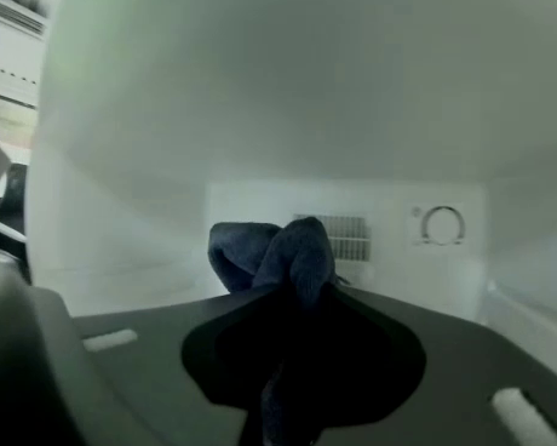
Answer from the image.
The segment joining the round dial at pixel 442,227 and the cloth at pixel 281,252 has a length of sixteen centimetres.
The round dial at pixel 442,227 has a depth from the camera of fourteen centimetres.
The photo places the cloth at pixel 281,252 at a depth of eleven centimetres.
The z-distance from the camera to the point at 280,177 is twenty centimetres.
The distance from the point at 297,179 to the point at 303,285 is thirteen centimetres.
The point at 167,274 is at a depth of twenty-one centimetres.
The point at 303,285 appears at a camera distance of ten centimetres.
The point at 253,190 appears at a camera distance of twenty-two centimetres.
